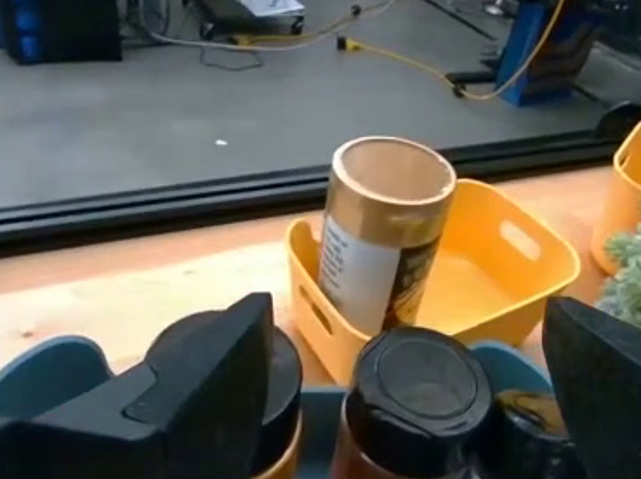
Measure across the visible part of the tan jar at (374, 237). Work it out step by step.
Physical span ~ 5.5 cm
Opposite edges: (322, 229), (436, 247)
Span in the image = sqrt((436 - 322)**2 + (247 - 229)**2) = 115 px
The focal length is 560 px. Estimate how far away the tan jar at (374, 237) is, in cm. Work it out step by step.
Depth = focal length * physical span / span in the image = 560 * 5.5 / 115 = 26.8 cm
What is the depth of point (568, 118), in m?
2.905
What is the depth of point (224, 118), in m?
2.357
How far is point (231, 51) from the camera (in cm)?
298.3
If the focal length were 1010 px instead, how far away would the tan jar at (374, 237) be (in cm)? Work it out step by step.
Depth = focal length * physical span / span in the image = 1010 * 5.5 / 115 = 48.3 cm
